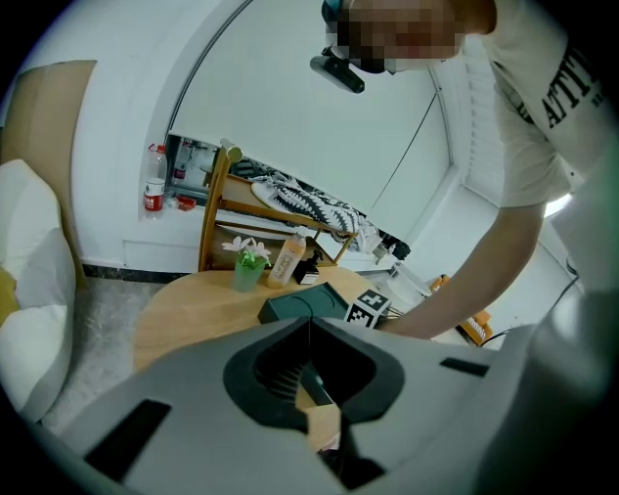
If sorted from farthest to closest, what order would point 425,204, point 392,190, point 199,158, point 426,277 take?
point 426,277
point 425,204
point 392,190
point 199,158

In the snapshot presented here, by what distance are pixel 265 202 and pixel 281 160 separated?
49.2 cm

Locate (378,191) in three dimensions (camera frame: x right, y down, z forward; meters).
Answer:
(0.746, -0.604, 1.442)

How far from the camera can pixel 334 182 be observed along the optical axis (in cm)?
109.9

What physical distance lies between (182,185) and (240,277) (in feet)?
3.248

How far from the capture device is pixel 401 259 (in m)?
2.649

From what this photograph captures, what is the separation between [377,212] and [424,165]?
1076 mm

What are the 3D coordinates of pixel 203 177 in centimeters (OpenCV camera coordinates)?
(-93.6, -61.7, 107.1)

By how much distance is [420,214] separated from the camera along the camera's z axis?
2.522 m

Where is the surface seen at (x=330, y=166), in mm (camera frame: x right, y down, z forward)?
(149, -588, 988)

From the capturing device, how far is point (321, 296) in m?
0.444

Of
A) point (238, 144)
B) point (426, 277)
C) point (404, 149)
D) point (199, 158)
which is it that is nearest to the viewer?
point (238, 144)

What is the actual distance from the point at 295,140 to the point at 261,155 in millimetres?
224

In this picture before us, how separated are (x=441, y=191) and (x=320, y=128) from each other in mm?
3019

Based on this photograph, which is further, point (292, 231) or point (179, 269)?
point (292, 231)

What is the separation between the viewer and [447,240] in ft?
9.173

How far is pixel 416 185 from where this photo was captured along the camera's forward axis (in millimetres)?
1775

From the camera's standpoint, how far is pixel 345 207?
2.343 feet

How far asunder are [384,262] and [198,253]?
8.147 ft

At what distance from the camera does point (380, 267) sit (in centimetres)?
235.5

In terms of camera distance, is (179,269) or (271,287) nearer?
(271,287)

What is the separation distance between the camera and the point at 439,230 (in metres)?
2.922

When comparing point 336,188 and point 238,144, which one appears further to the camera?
point 336,188
